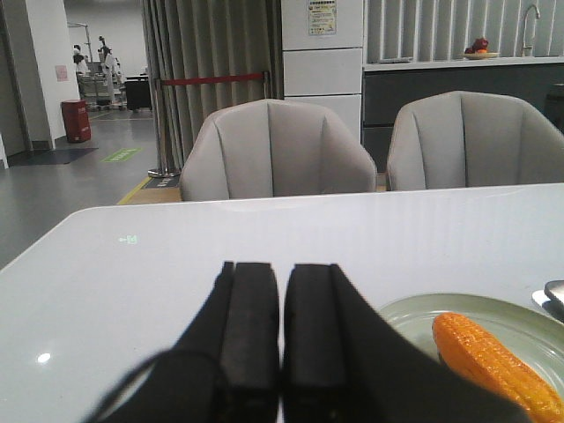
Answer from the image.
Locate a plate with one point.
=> (414, 312)
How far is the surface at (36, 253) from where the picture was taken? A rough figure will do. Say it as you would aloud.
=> Six hundred fifty-eight millimetres.
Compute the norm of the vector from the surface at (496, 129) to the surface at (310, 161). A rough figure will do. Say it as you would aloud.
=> Five hundred thirteen millimetres.
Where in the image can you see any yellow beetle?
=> Not in this picture.
